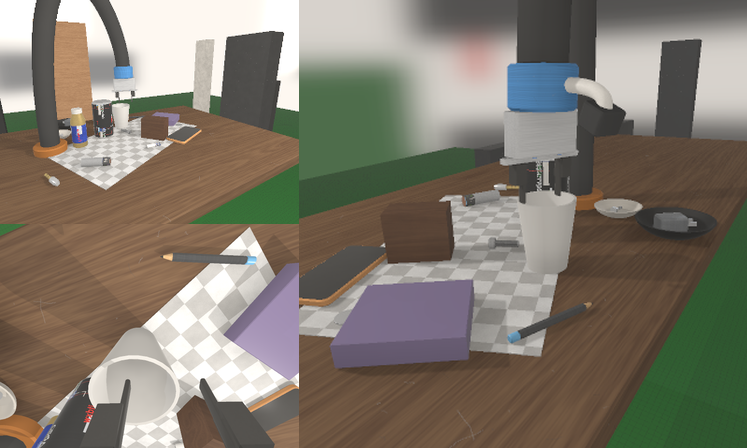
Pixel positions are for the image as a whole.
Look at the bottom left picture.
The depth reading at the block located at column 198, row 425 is 7.6 in.
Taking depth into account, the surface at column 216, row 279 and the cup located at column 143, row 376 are 5.5 in apart.
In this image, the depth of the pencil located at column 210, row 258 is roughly 5.7 in.
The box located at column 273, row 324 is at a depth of 6.2 in.
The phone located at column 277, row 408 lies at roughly 9.2 in from the camera.
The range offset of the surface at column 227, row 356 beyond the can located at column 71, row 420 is 2.4 in.
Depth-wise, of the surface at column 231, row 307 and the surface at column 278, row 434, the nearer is the surface at column 231, row 307.
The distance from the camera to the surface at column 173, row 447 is 11.0 in.
